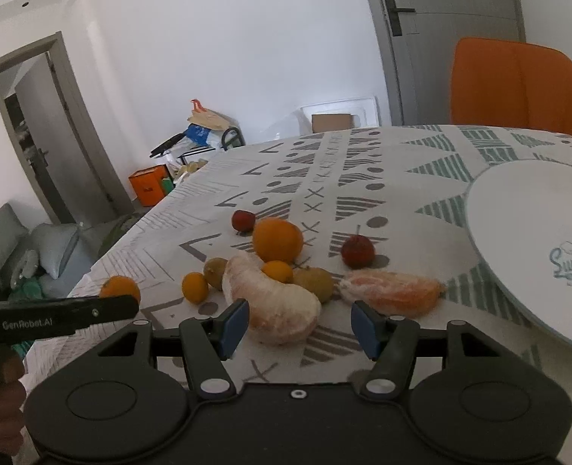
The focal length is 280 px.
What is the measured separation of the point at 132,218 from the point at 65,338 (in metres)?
2.432

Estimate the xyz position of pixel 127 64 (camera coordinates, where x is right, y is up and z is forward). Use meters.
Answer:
(-1.278, 1.337, 1.701)

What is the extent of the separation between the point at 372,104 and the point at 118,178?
2.236 metres

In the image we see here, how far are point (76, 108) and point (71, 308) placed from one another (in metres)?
2.712

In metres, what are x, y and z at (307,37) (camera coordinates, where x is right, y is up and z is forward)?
(0.106, 1.092, 1.303)

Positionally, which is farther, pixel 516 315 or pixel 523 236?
pixel 523 236

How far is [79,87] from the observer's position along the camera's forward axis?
1.732 meters

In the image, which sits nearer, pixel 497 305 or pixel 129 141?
pixel 497 305

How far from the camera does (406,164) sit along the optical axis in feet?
0.973

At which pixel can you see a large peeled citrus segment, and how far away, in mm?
[275,300], 166 mm

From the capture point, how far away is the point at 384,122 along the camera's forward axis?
4.822 feet

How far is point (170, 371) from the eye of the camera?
0.544ft

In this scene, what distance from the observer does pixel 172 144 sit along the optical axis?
1819 millimetres

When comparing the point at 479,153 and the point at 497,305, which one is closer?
the point at 497,305

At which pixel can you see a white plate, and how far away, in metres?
[524, 229], 0.162 metres

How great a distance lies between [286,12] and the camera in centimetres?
123.4

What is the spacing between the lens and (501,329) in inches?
4.81

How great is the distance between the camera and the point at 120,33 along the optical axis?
5.007 ft

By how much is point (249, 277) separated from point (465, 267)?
0.150 meters
